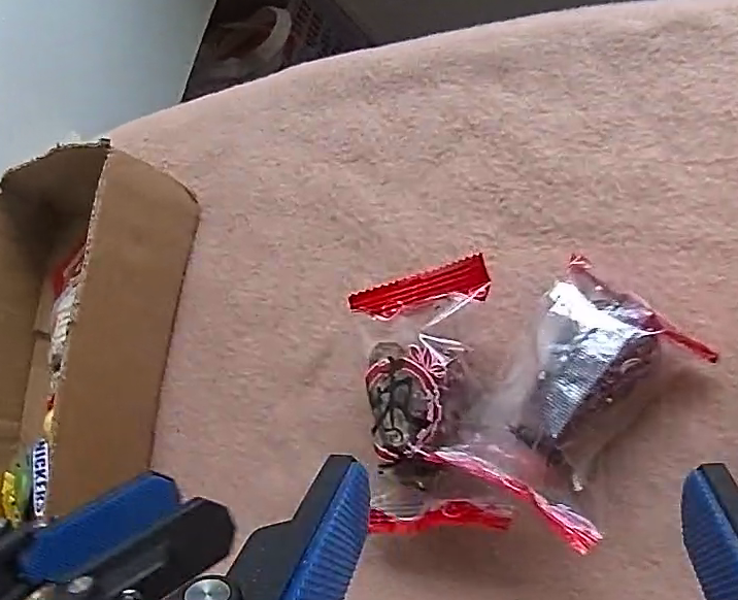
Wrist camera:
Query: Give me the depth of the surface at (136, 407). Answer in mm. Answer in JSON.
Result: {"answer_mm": 279}
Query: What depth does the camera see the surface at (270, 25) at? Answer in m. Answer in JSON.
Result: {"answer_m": 0.721}
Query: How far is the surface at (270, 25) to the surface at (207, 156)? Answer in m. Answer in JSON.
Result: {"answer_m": 0.481}
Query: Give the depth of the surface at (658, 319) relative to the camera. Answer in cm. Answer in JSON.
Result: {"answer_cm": 16.2}
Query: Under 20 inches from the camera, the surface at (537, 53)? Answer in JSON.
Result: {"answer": true}
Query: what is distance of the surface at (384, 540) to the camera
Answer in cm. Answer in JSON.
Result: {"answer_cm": 21.2}
